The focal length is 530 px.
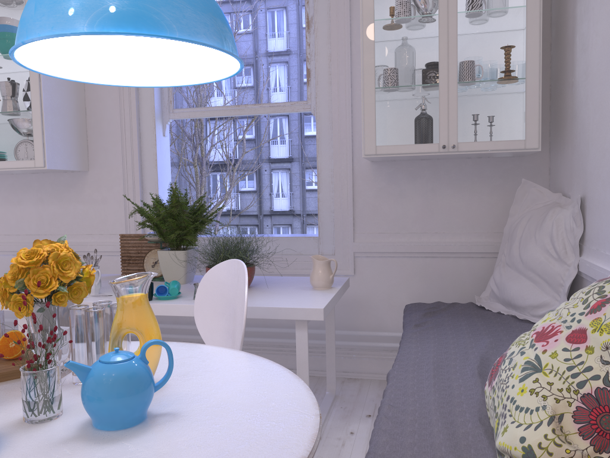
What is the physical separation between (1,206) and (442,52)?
2.97 metres

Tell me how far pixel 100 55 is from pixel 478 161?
2.02 metres

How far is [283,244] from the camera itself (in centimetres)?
317

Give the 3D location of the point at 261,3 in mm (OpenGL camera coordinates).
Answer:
(-262, 1365, -3206)

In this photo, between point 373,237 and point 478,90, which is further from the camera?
point 373,237

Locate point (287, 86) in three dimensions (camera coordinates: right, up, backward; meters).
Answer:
(-0.11, 0.87, -3.21)

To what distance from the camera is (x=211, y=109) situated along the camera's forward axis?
10.9 feet

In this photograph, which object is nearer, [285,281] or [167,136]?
[285,281]

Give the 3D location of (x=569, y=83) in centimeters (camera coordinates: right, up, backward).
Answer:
(120, 66, -241)

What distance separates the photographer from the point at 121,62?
1.60 m

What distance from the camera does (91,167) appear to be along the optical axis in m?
3.38

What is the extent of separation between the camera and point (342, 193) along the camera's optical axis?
303 cm

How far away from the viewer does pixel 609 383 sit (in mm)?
938

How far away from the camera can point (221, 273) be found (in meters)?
1.93

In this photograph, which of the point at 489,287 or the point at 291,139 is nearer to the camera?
the point at 489,287

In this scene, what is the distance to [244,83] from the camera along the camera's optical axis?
3.27 meters

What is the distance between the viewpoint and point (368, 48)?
256cm

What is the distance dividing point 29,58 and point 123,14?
42 cm

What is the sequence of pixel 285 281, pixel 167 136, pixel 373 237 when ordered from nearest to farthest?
pixel 285 281 → pixel 373 237 → pixel 167 136

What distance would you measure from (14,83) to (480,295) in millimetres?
2876

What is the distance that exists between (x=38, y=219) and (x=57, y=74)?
2311 mm

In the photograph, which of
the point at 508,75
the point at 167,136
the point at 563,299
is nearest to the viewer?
the point at 563,299

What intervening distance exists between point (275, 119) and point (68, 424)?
5738 millimetres
